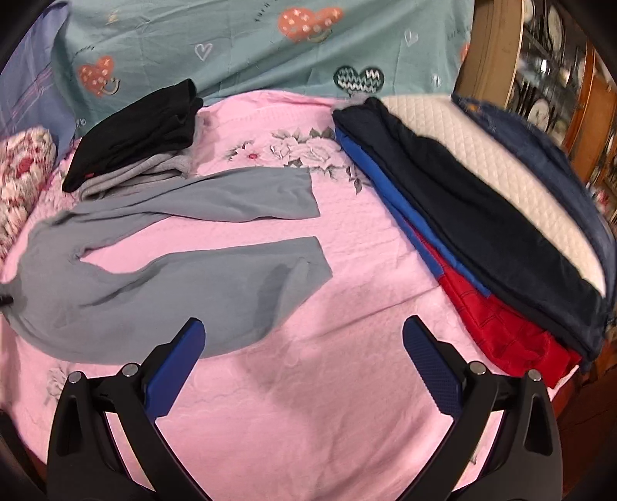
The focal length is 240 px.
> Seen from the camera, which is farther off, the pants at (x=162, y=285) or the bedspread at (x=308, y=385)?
The pants.
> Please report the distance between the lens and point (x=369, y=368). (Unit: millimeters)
About 199 mm.
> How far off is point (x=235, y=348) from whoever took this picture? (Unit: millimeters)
About 206 mm.
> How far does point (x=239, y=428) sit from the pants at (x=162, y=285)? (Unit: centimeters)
About 17.7 cm.
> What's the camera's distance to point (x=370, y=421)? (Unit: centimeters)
About 16.2 cm.
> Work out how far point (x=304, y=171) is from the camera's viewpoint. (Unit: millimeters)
About 378 mm.
